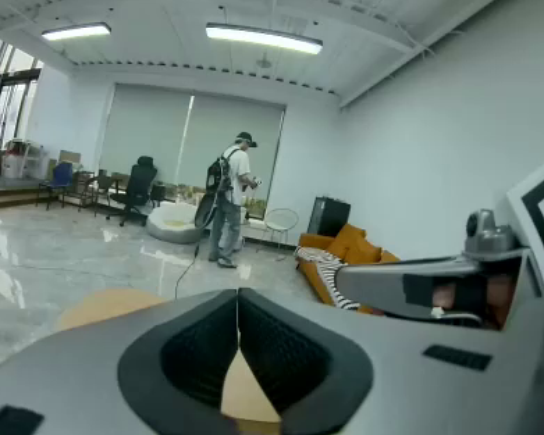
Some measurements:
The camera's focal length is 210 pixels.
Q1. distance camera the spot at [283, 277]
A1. 2.59 metres

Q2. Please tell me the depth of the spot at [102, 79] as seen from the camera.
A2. 2.66 metres

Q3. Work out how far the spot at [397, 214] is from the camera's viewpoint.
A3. 2.10 metres

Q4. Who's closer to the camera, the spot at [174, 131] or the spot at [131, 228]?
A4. the spot at [131, 228]

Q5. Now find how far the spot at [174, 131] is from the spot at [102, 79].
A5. 1.89 metres

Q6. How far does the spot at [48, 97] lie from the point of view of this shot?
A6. 2.37 metres

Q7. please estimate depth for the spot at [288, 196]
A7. 3.68 metres

